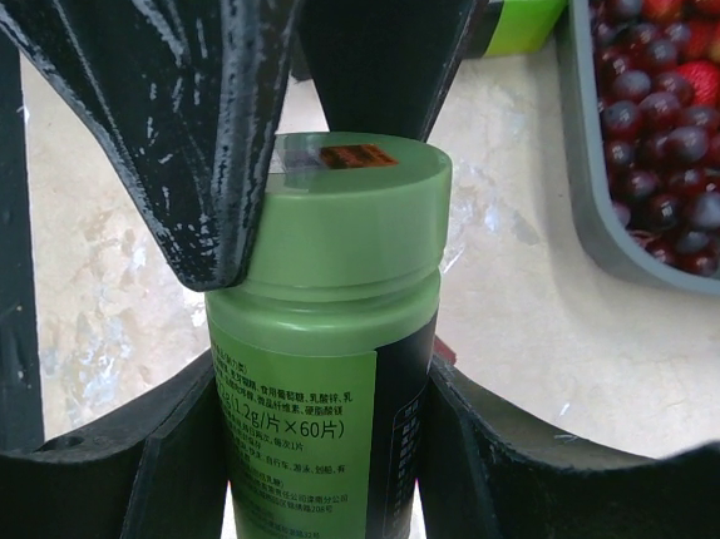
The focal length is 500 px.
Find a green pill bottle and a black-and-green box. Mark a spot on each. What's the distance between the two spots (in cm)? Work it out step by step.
Green pill bottle: pixel (322, 337), depth ≈ 8.3 cm
Black-and-green box: pixel (523, 11), depth ≈ 31.2 cm
Offset in the image plane ≈ 22.5 cm
Depth offset = 31.2 - 8.3 = 22.9 cm
Distance = √(offset in the image plane² + depth offset²) = √(22.5² + 22.9²) = 32.1 cm
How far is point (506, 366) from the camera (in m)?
0.309
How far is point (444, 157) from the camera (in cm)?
9.0
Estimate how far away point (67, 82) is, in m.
0.068
